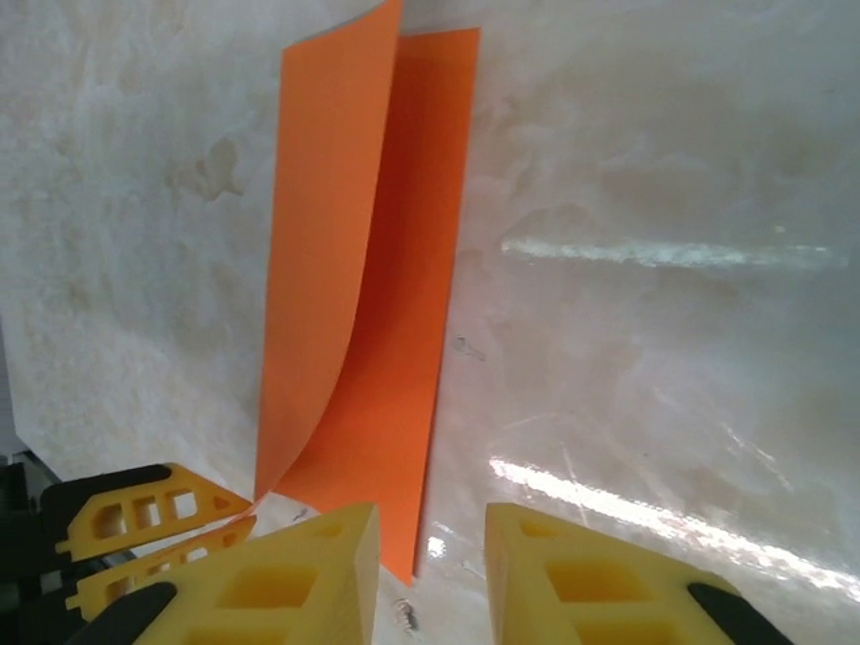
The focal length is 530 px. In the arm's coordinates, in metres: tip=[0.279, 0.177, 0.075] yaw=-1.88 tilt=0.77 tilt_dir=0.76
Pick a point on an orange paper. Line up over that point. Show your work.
Orange paper: pixel (366, 449)
Where the gripper would land: (591, 436)
Gap right in the picture ≈ -0.091 m
Gap up in the picture ≈ -0.024 m
Picture right, in the arm's axes = (cos(yaw), sin(yaw)) = (cos(-1.88), sin(-1.88)) = (-0.304, -0.953)
Picture up, in the arm's axes = (-sin(yaw), cos(yaw)) = (0.953, -0.304)
Move = gap right × picture right + gap up × picture up = -0.091 × (-0.304, -0.953) + (-0.024) × (0.953, -0.304) = (0.005, 0.094) m
New position = tip + move = (0.279, 0.177) + (0.005, 0.094) = (0.284, 0.271) m
Length of the move = √(0.005² + 0.094²) = 0.094 m
Lined up to begin with (within 0.02 m)? 0.094 ≥ 0.02, so no
